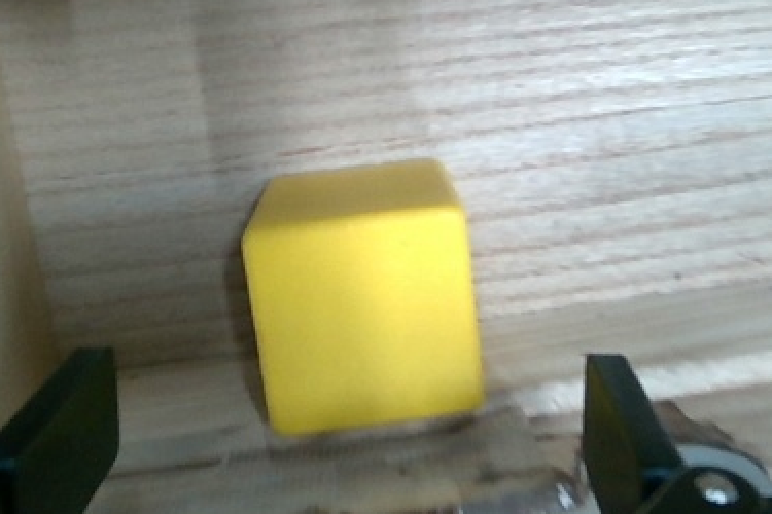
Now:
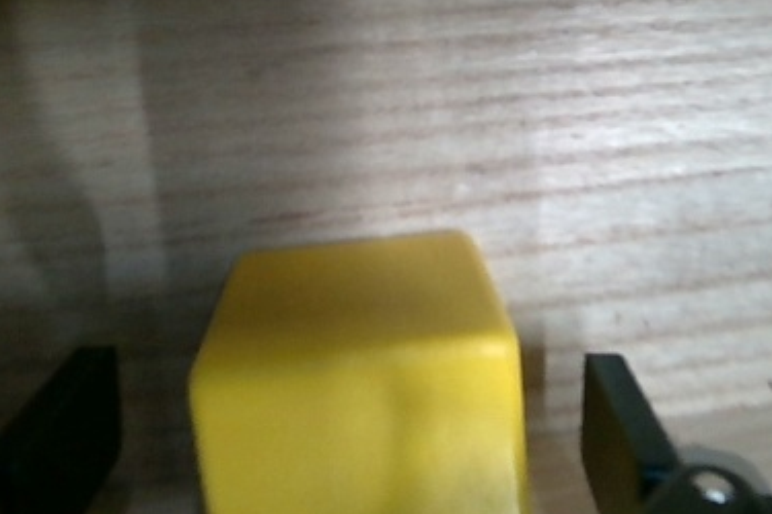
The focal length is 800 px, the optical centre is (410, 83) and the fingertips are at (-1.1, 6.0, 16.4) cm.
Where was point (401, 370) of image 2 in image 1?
[386, 229]
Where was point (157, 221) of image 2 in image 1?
[209, 155]
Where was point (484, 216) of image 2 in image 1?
[451, 148]
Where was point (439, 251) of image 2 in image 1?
[417, 171]
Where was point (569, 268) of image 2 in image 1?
[517, 186]
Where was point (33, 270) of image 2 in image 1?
[119, 193]
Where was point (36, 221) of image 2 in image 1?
[120, 156]
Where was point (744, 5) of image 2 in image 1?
out of view
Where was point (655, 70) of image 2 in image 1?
[575, 35]
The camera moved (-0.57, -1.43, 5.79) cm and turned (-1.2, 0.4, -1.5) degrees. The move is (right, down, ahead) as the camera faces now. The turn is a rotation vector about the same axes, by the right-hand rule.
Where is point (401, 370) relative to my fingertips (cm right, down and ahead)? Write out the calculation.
In image 1: (386, 229)
Lens distortion: small
With the camera's turn undone = (386, 229) rotated by (1.2, -0.4, 1.5) degrees = (377, 211)
Shift in y = 211 - 370 = -159 px
Pixels from centre = 211 - 83 = 128 px
Depth = (focal length × move down - pixels from centre × move ahead) / shift = (800 × (-1.43) - 128 × 5.79) / (-159) = (-1144 - 741.12) / (-159) = -1885.12 / (-159) = 11.9 cm
Right of the camera = (x - centre x) × depth / focal length = (401 - 410) × 11.9 / 800 = -0.1 cm
Down from the camera = (y - centre y) × depth / focal length = (370 - 83) × 11.9 / 800 = 4.3 cm
From the fingertips = (right, down, depth) - fingertips = (-0.1, 4.3, 11.9) - (-1.1, 6.0, 16.4) = (1.0, -1.7, -4.5) cm
Is that point where the fingertips would close? no
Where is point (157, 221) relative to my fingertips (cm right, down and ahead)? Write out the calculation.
In image 1: (209, 155)
Lens distortion: small
With the camera's turn undone = (209, 155) rotated by (1.2, -0.4, 1.5) degrees = (202, 133)
Shift in y = 133 - 221 = -88 px
Pixels from centre = 133 - 83 = 50 px
Depth = (focal length × move down - pixels from centre × move ahead) / shift = (800 × (-1.43) - 50 × 5.79) / (-88) = (-1144 - 289.5) / (-88) = -1433.5 / (-88) = 16.3 cm
Right of the camera = (x - centre x) × depth / focal length = (157 - 410) × 16.3 / 800 = -5.2 cm
Down from the camera = (y - centre y) × depth / focal length = (221 - 83) × 16.3 / 800 = 2.8 cm
From the fingertips = (right, down, depth) - fingertips = (-5.2, 2.8, 16.3) - (-1.1, 6.0, 16.4) = (-4.1, -3.2, -0.1) cm
Is that point where the fingertips would close? no
